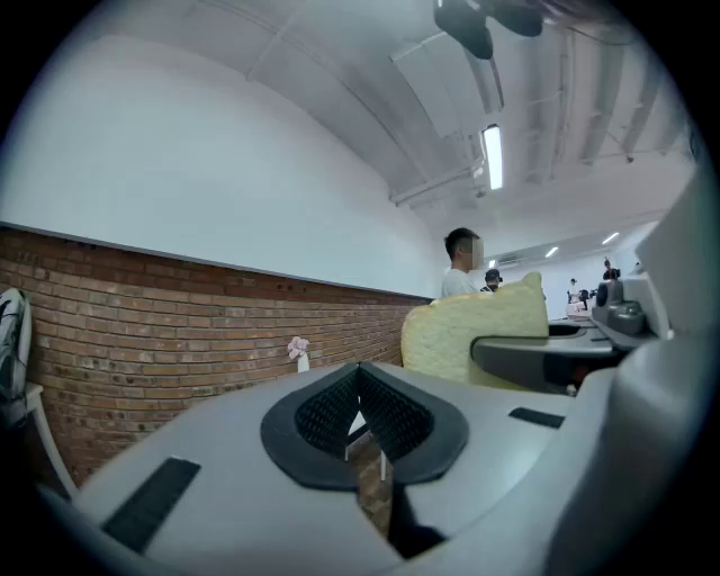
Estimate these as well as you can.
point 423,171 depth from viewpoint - 7.2 feet
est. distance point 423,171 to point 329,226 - 6.5 feet
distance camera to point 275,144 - 3.0 feet
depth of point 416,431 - 0.2 feet
